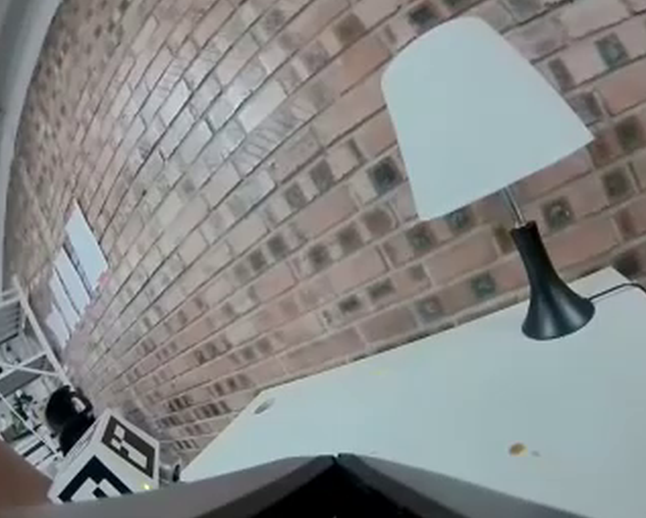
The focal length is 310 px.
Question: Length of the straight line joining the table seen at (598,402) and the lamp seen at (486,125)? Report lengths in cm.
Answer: about 26.2cm

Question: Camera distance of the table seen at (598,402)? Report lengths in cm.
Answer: about 18.4cm

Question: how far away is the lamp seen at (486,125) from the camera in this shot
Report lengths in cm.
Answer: about 25.1cm

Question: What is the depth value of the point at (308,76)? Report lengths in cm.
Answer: about 52.2cm

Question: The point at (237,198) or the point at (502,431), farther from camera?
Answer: the point at (237,198)

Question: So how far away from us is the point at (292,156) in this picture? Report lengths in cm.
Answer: about 57.5cm

